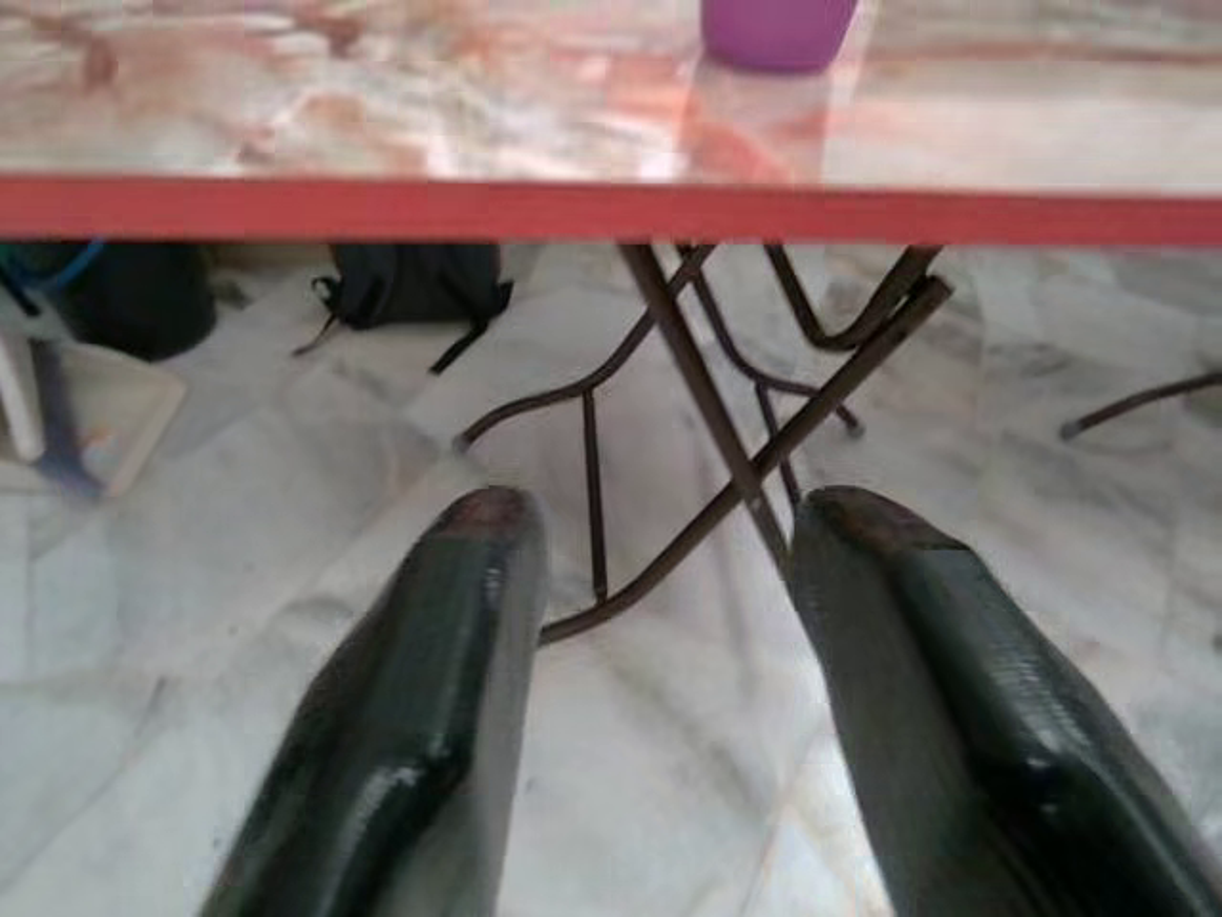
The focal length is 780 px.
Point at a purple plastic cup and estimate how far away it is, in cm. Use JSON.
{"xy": [749, 33], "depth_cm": 29.2}
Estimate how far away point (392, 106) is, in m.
0.25
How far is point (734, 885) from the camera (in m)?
0.77
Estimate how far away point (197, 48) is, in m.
0.28
